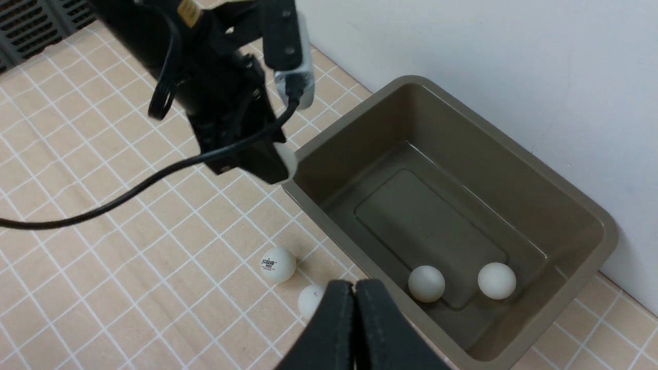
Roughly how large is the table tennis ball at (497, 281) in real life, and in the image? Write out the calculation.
Real span ≈ 3.9 cm
Edge pixels: (497, 262), (497, 299)
Apparent span = 299 - 262 = 37 px
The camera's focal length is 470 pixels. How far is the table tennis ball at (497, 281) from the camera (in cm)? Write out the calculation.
Depth = focal length × real span / apparent span = 470 × 3.9 / 37 = 49.5 cm
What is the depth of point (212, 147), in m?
0.330
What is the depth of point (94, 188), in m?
0.604
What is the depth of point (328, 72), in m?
0.703
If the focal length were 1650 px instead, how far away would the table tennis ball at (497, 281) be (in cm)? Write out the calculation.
Depth = focal length × real span / apparent span = 1650 × 3.9 / 37 = 173.9 cm
